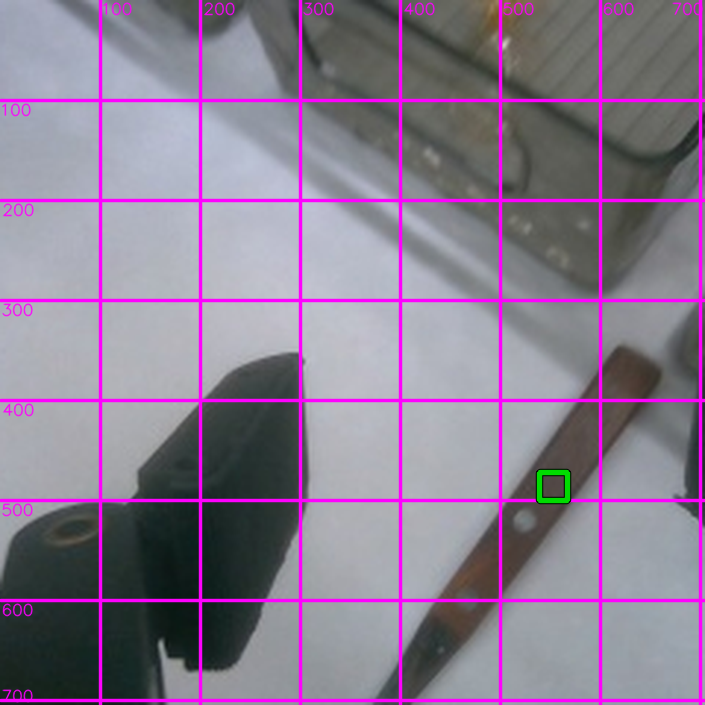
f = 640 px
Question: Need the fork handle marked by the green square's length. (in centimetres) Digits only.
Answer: 9.6

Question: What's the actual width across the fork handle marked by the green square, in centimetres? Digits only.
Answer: 1.4

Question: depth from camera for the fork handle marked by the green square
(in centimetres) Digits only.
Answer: 18.2

